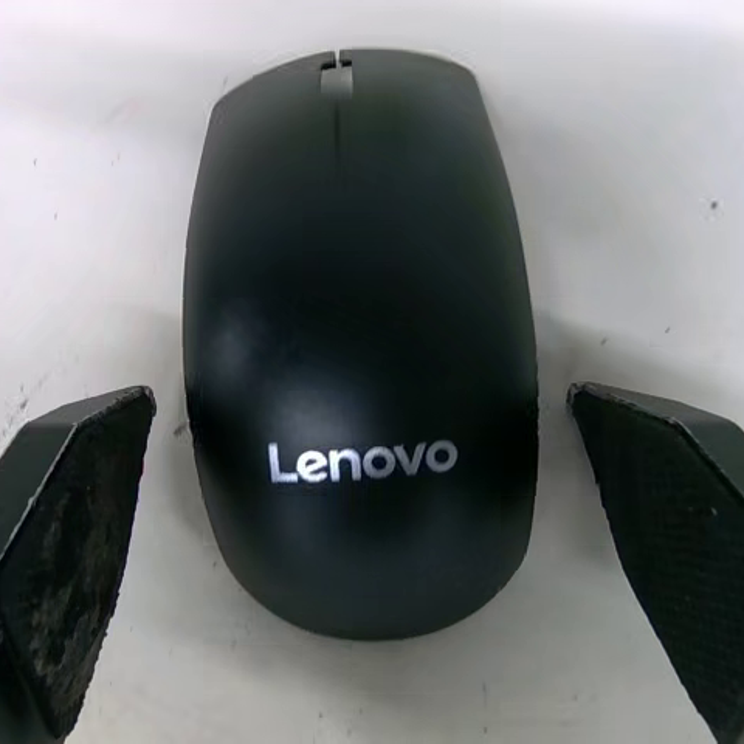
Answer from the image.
From the viewpoint of this photo, the mouse is 9 centimetres away.
The mouse measures 5 centimetres across.
